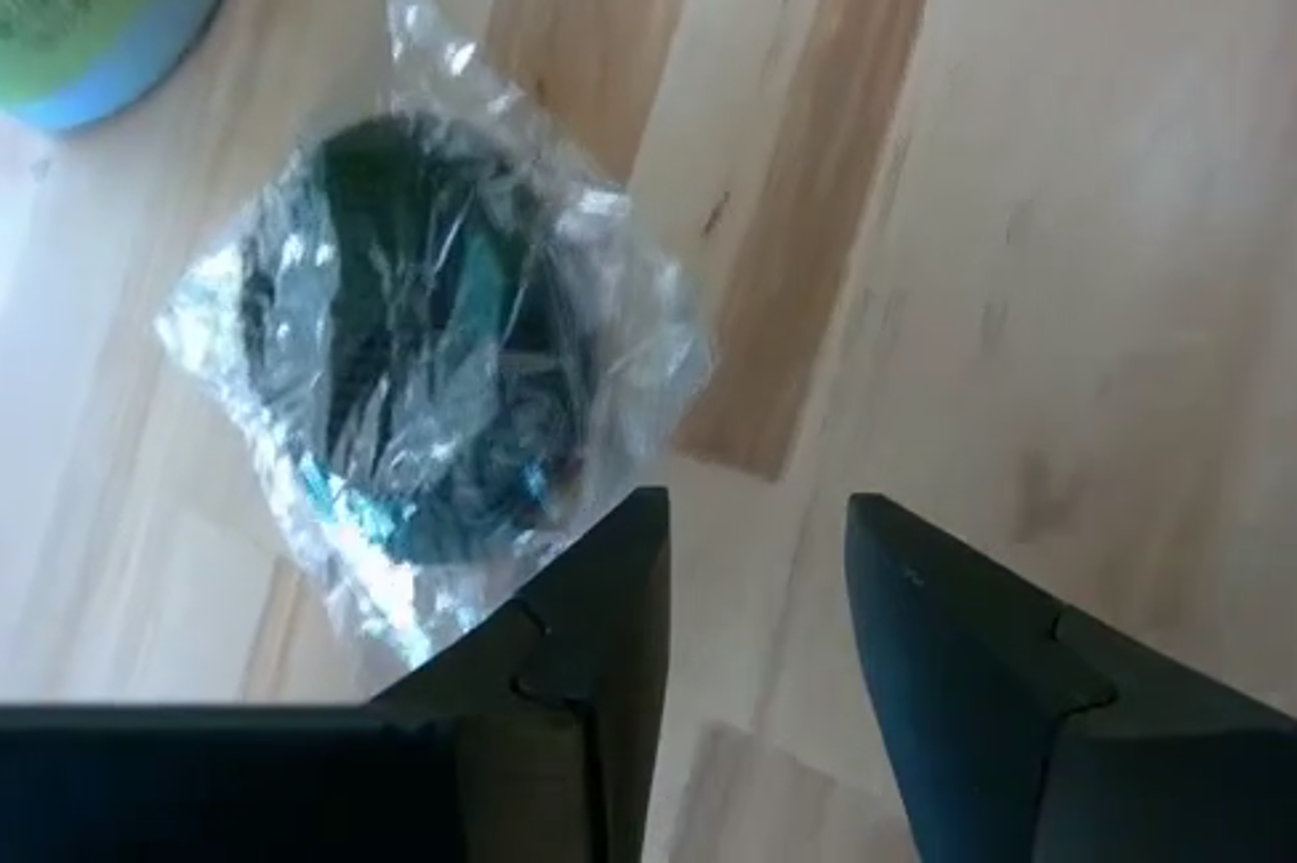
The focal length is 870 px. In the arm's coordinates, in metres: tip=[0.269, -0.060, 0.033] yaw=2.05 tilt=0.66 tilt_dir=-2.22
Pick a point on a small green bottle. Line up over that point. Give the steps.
Small green bottle: at (38, 6)
Going straight down, the gripper lands at: (801, 554)
Gap right in the picture ≈ -0.152 m
Gap up in the picture ≈ 0.116 m
Picture right, in the arm's axes = (cos(yaw), sin(yaw)) = (cos(2.05), sin(2.05)) = (-0.461, 0.887)
Picture up, in the arm's axes = (-sin(yaw), cos(yaw)) = (-0.887, -0.461)
Move = gap right × picture right + gap up × picture up = -0.152 × (-0.461, 0.887) + 0.116 × (-0.887, -0.461) = (-0.033, -0.188) m
New position = tip + move = (0.269, -0.060) + (-0.033, -0.188) = (0.236, -0.248) m
Length of the move = √((-0.033)² + (-0.188)²) = 0.191 m
Lined up before the move (within 0.02 m)? 0.191 ≥ 0.02, so no
